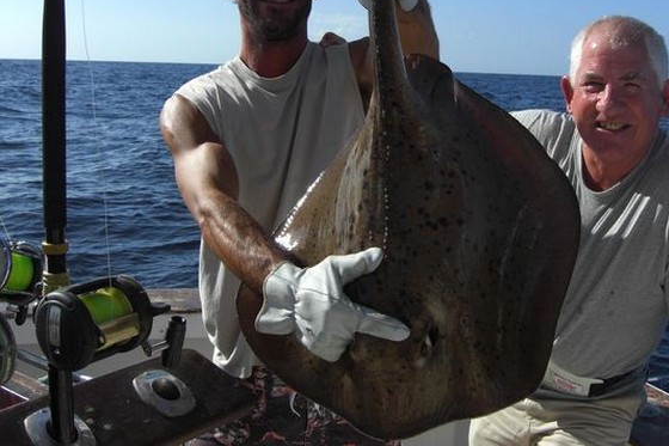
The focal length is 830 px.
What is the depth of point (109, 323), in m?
1.134
